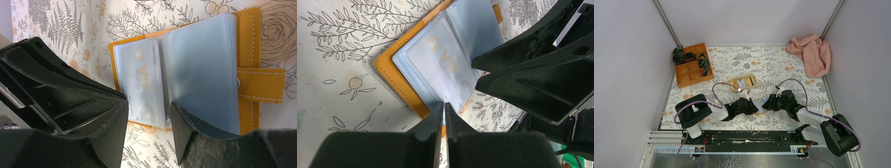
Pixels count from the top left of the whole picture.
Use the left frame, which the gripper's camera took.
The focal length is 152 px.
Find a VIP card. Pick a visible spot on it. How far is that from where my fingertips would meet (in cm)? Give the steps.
Where the fingertips would meet: at (149, 104), depth ≈ 14.9 cm
VIP card: at (143, 77), depth ≈ 16.4 cm
Ahead = object depth − fingertip depth = 16.4 − 14.9 = 1.5 cm
Right of the fingertips ≈ -0.6 cm
Down from the fingertips ≈ -2.7 cm
Straight-line distance = √(ahead² + right² + down²) = √(1.5² + (-0.6)² + (-2.7)²) = 3.1 cm
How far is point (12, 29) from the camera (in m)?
0.560
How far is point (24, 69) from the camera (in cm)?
13.3
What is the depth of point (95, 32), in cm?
22.6
